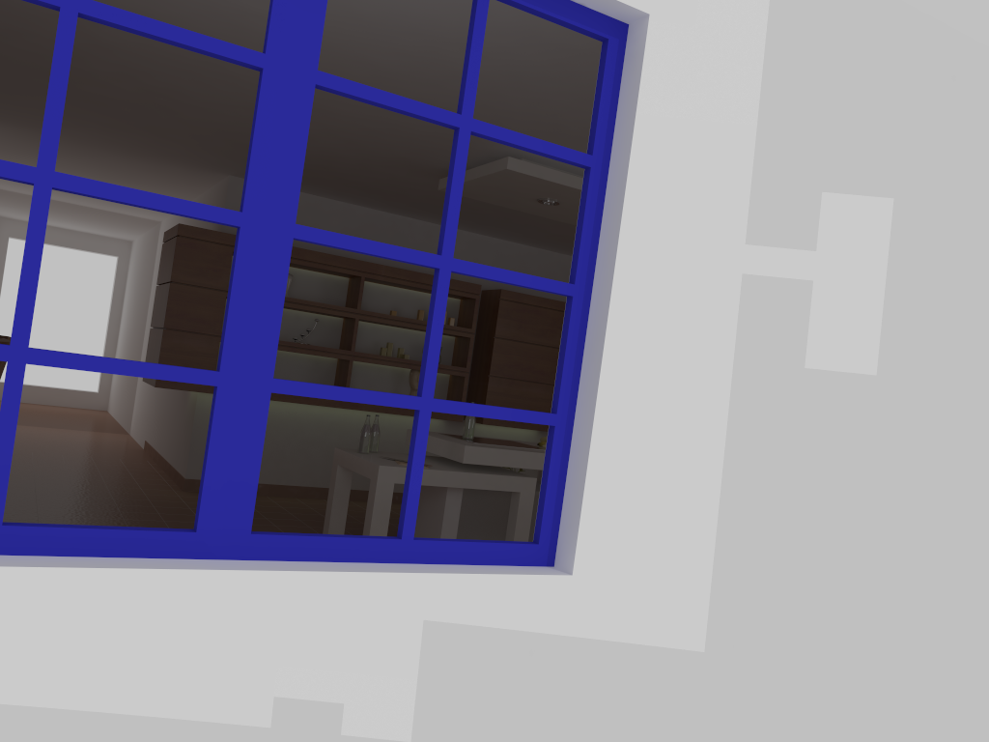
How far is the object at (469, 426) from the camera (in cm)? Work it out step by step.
Opposite edges: (470, 415), (467, 440)
Real span ≈ 15.4 cm
Span in the image = √((470 - 467)² + (440 - 415)²) = 25 px
Focal length ≈ 860 px
Depth = focal length × real span / span in the image = 860 × 15.4 / 25 = 529.8 cm
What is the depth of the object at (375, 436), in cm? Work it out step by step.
Opposite edges: (376, 414), (374, 453)
Real span ≈ 23.8 cm
Span in the image = √((376 - 374)² + (453 - 414)²) = 39 px
Depth = focal length × real span / span in the image = 860 × 23.8 / 39 = 524.8 cm
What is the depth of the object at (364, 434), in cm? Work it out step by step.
Opposite edges: (368, 414), (363, 453)
Real span ≈ 23.4 cm
Span in the image = √((368 - 363)² + (453 - 414)²) = 39 px
Depth = focal length × real span / span in the image = 860 × 23.4 / 39 = 516.0 cm
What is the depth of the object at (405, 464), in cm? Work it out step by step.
Opposite edges: (395, 462), (428, 466)
Real span ≈ 19.2 cm
Span in the image = √((428 - 395)² + (466 - 462)²) = 33 px
Depth = focal length × real span / span in the image = 860 × 19.2 / 33 = 500.4 cm
